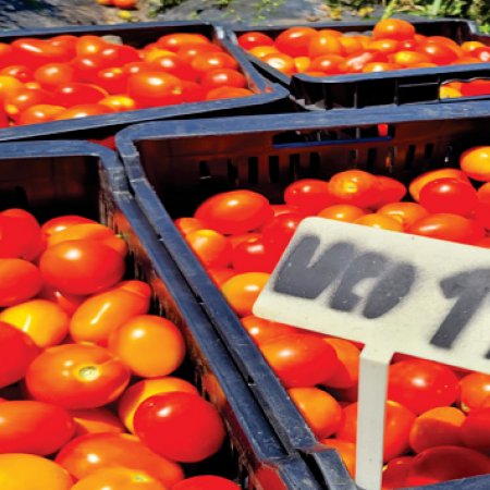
Operator: Looking at the picture, what's the actual width of the round tomato at 180,426? Report lengths in cm.
Robot: approx. 5.4 centimeters
Operator: Compute the norm of the vector from the ripe plum tomato at 115,456 to the orange tomato at 146,393. Report lengths in cm.
Robot: approx. 7.1 centimeters
Operator: What's the span of the ripe plum tomato at 115,456 along its longest direction? Report lengths in cm.
Robot: approx. 7.1 centimeters
